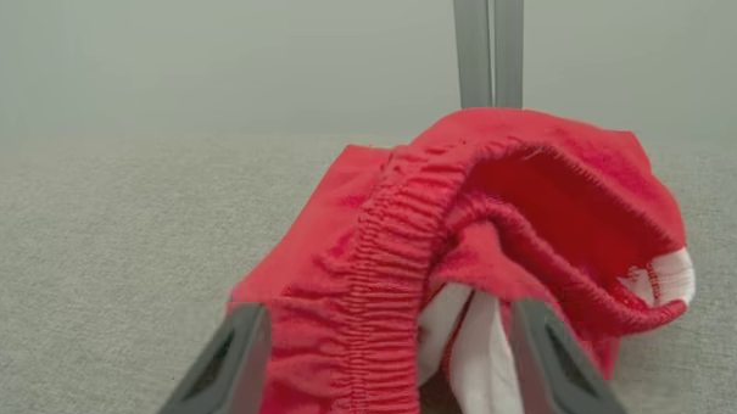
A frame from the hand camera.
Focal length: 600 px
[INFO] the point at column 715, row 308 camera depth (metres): 0.23
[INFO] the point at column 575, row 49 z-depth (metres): 0.66
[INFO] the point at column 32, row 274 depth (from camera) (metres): 0.33
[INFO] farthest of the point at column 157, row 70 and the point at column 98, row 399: point at column 157, row 70
